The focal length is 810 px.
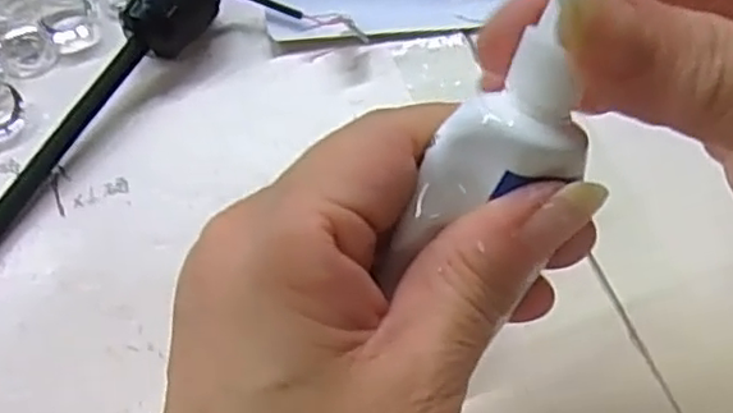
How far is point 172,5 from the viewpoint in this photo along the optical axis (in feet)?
0.964

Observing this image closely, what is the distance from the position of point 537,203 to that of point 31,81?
0.221 m

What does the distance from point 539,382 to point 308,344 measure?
13.1 centimetres

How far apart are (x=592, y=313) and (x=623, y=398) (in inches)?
1.11

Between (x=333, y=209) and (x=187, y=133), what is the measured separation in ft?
0.541

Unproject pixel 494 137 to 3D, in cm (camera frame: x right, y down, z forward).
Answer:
(2.4, -1.3, 15.5)

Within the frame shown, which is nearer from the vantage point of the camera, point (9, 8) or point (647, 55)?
point (647, 55)

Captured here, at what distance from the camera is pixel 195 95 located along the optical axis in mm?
305

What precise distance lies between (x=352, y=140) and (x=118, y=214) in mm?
147

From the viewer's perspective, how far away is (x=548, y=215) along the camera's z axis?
6.09 inches

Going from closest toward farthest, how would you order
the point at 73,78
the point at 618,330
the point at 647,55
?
the point at 647,55
the point at 618,330
the point at 73,78

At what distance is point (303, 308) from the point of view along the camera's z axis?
0.139 m

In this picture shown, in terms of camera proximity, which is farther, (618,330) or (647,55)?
(618,330)

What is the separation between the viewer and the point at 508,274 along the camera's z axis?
0.157 m

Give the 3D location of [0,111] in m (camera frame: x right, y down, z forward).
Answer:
(-0.131, -0.033, 0.293)

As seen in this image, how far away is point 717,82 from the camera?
0.144 metres

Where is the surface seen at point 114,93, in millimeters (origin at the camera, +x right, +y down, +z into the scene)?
(-91, -40, 297)

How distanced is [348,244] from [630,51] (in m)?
0.060

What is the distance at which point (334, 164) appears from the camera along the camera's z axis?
15.2 centimetres

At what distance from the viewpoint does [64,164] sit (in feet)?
0.937

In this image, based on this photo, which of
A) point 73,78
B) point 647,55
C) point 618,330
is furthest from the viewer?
point 73,78

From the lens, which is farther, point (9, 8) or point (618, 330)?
point (9, 8)

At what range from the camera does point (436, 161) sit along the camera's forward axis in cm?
16.1
